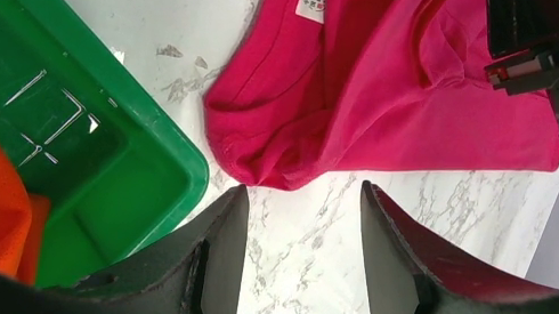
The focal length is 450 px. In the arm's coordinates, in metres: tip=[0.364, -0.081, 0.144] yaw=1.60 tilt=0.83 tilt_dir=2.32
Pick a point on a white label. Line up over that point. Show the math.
White label: pixel (312, 3)
Spot straight below the gripper: (197, 135)
Gap right in the picture ≈ 0.112 m
Gap up in the picture ≈ 0.050 m
Picture right, in the arm's axes = (cos(yaw), sin(yaw)) = (cos(1.60), sin(1.60)) = (-0.029, 1.000)
Picture up, in the arm's axes = (-sin(yaw), cos(yaw)) = (-1.000, -0.029)
Move = gap right * picture right + gap up * picture up = 0.112 * (-0.029, 1.000) + 0.050 * (-1.000, -0.029) = (-0.053, 0.111) m
Goal = tip + move = (0.364, -0.081) + (-0.053, 0.111) = (0.311, 0.030) m
Length of the move = sqrt((-0.053)^2 + 0.111^2) = 0.123 m
Lined up before moving (within 0.02 m)? 0.123 >= 0.02, so no
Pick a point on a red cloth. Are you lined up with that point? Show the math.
Red cloth: pixel (380, 87)
Spot straight below the gripper: (197, 135)
Gap right in the picture ≈ 0.173 m
Gap up in the picture ≈ -0.014 m, ignoring height (the point only appears above the landing spot because of the viewpoint)
Picture right, in the arm's axes = (cos(yaw), sin(yaw)) = (cos(1.60), sin(1.60)) = (-0.029, 1.000)
Picture up, in the arm's axes = (-sin(yaw), cos(yaw)) = (-1.000, -0.029)
Move = gap right * picture right + gap up * picture up = 0.173 * (-0.029, 1.000) + (-0.014) * (-1.000, -0.029) = (0.009, 0.173) m
Goal = tip + move = (0.364, -0.081) + (0.009, 0.173) = (0.373, 0.092) m
Length of the move = sqrt(0.009^2 + 0.173^2) = 0.173 m
Lined up (within 0.02 m)? 0.173 >= 0.02, so no
